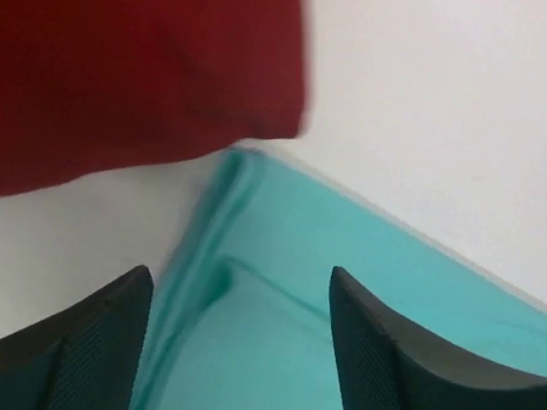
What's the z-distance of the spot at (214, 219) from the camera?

In camera coordinates, the spot at (214, 219) has a depth of 8.4in.

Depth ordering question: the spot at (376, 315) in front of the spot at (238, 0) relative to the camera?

yes

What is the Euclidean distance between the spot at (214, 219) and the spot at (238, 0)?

As the crow flies, the spot at (214, 219) to the spot at (238, 0) is 3.6in.

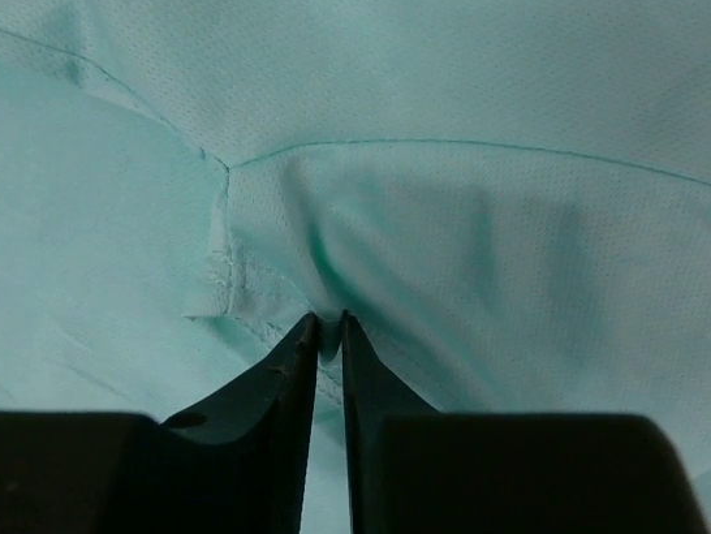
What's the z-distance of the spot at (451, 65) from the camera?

In camera coordinates, the spot at (451, 65) has a depth of 4.8in.

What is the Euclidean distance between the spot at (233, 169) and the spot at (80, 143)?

As the crow flies, the spot at (233, 169) to the spot at (80, 143) is 1.8in.

